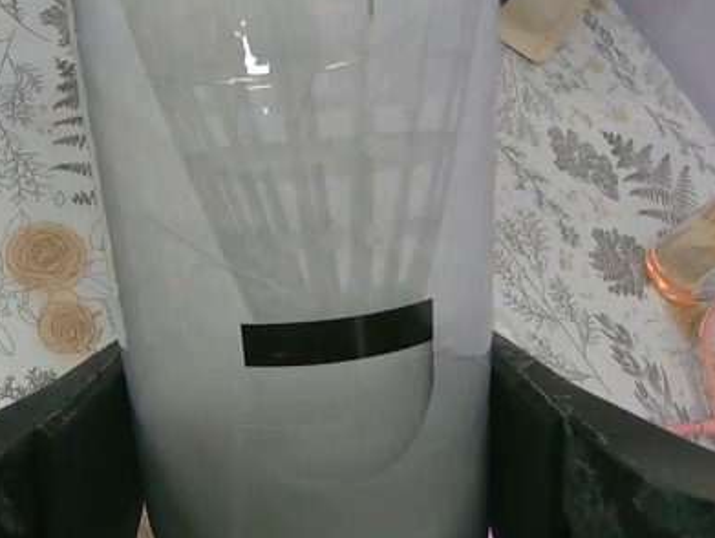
Who's farther from the camera here, the surface at 584,225 or the surface at 414,279?
The surface at 584,225

Who's farther from the camera here, the surface at 394,319 or the surface at 714,339?
The surface at 714,339

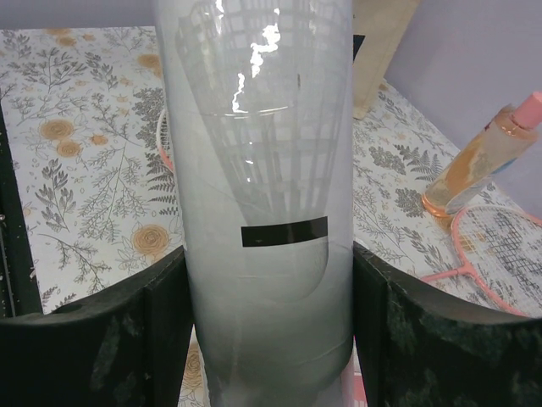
Who's farther from the camera here, the surface at 483,91 or the surface at 201,243?
The surface at 483,91

Who's farther from the camera here, the surface at 487,319 or the surface at 516,136?
The surface at 516,136

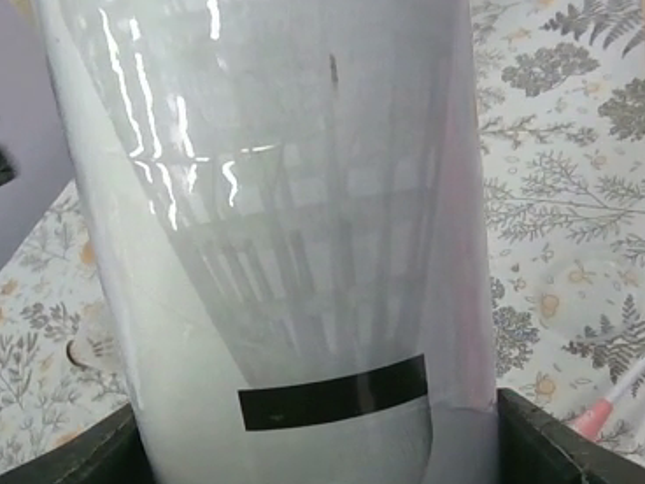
Who's farther from the camera here, the surface at 575,404 or the surface at 388,363?
The surface at 575,404

Who's farther from the camera here, the surface at 354,477 or the surface at 23,172?
The surface at 23,172

